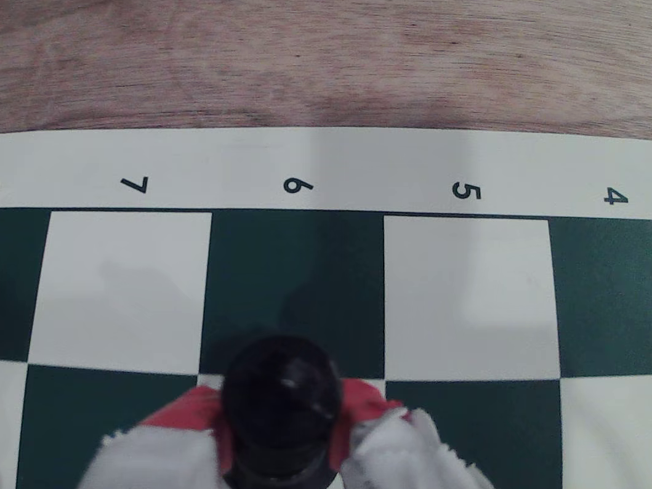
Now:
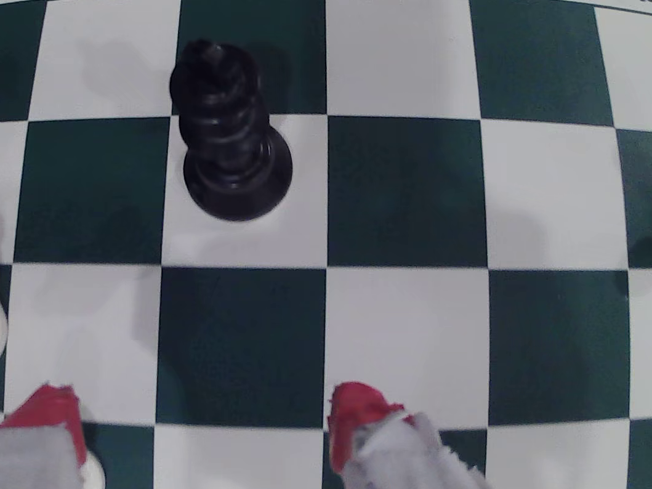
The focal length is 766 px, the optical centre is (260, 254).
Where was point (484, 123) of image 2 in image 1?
[564, 383]
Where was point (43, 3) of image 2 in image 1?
[46, 213]
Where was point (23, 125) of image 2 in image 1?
[22, 367]
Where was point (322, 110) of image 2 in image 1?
[379, 374]
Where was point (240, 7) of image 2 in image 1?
[282, 237]
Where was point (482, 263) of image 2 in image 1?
out of view
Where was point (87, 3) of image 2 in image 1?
[98, 218]
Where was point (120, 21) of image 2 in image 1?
[137, 247]
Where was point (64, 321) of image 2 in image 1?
out of view
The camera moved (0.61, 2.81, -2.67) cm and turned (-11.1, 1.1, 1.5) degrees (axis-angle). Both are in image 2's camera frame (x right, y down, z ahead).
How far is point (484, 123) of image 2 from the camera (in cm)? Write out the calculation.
In image 1: (564, 383)
Lens distortion: too large to triangulate
Estimated depth: about 17.5 cm
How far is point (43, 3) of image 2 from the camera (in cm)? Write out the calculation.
In image 1: (46, 213)
Lens distortion: too large to triangulate
Estimated depth: about 19.0 cm
